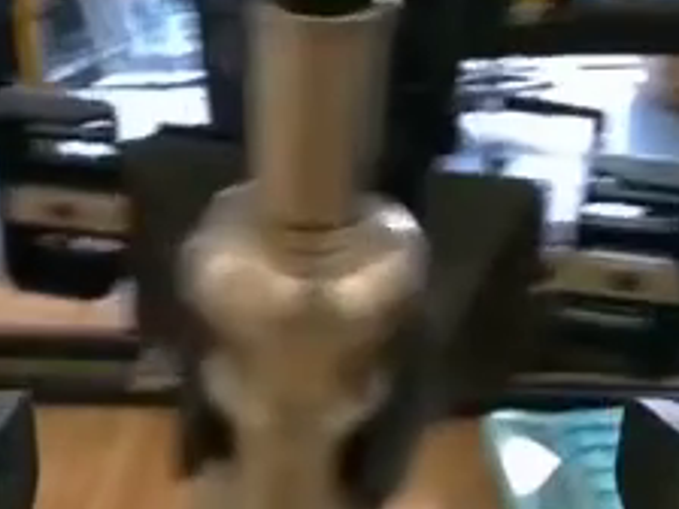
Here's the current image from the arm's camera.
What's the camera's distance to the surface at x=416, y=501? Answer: The range from the camera to the surface at x=416, y=501 is 24.5 in.
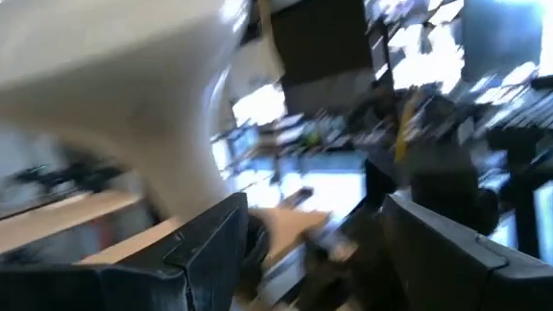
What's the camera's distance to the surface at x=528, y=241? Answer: The range from the camera to the surface at x=528, y=241 is 28.8 in.
